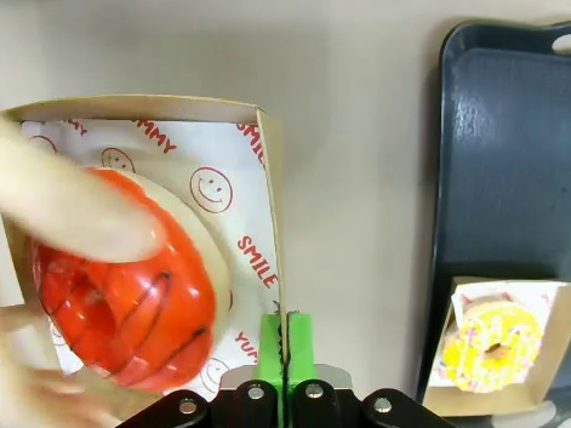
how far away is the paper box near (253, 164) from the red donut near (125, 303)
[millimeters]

63

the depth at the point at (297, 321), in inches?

5.3

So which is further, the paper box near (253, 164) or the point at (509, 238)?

point at (509, 238)

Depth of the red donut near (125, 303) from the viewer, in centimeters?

13.7

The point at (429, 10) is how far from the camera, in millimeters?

288

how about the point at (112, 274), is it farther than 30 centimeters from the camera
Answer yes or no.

No

